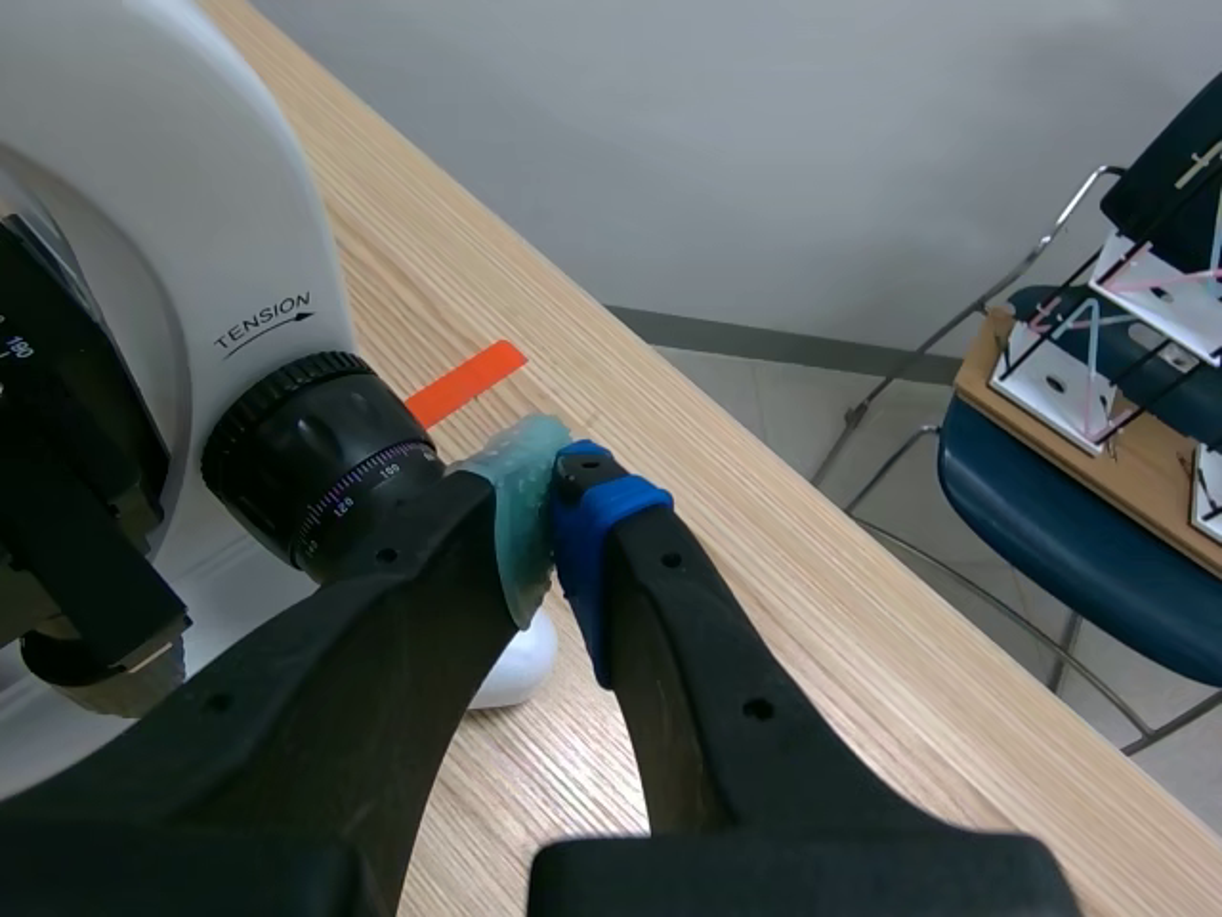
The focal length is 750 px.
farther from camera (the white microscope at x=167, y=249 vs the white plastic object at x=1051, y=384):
The white plastic object
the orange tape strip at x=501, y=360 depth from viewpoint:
409 mm
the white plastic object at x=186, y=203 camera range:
151 mm
